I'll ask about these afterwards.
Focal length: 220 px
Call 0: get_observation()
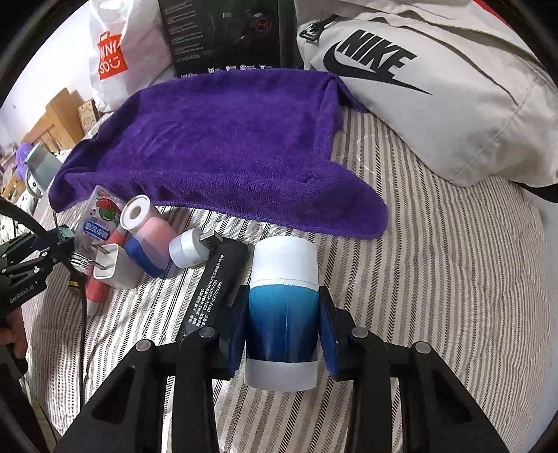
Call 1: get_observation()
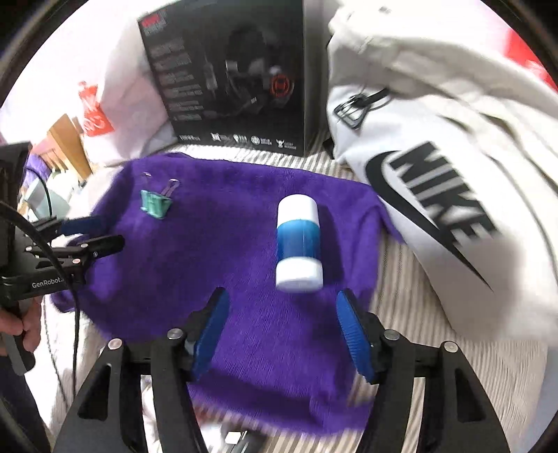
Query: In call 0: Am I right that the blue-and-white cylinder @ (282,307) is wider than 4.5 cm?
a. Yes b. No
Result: b. No
